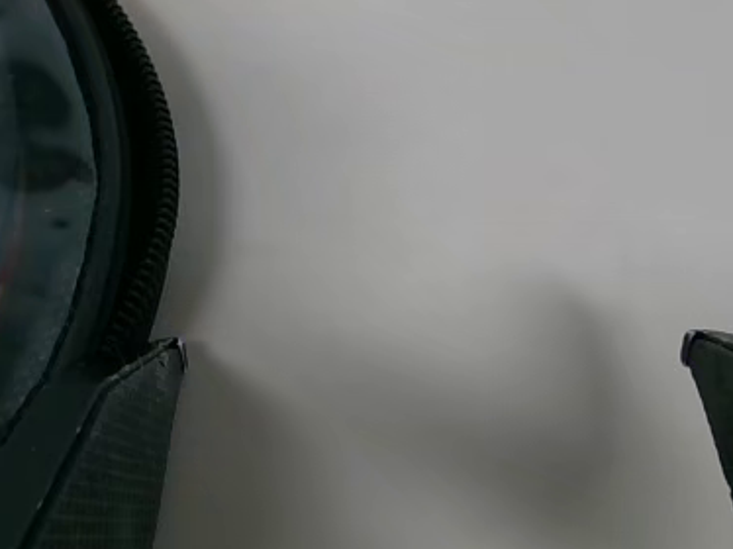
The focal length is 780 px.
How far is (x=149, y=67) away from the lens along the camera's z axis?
129mm

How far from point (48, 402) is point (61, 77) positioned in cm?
6.3

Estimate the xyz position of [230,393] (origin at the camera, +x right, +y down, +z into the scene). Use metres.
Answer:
(-0.021, 0.018, 0.117)

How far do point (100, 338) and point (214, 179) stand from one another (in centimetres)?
4.2

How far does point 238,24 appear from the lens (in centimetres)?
15.2

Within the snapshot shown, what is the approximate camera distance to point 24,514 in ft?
0.199

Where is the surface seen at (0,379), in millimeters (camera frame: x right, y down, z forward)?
(-46, 13, 95)

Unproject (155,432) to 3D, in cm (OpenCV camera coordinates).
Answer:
(-2.6, 1.9, 9.4)

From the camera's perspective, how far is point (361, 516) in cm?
11.1

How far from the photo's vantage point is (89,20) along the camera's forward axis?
0.414 ft

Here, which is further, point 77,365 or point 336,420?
point 336,420

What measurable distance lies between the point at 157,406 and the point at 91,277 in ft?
0.079

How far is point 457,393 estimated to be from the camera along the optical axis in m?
0.124

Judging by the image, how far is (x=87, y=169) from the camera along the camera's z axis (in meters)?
0.114

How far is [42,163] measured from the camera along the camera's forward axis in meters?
0.114

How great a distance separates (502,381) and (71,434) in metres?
0.075

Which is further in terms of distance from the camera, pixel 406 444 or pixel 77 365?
pixel 406 444

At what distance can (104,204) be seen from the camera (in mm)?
112

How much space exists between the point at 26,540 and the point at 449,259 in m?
0.089

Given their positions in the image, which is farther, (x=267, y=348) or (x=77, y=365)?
(x=267, y=348)
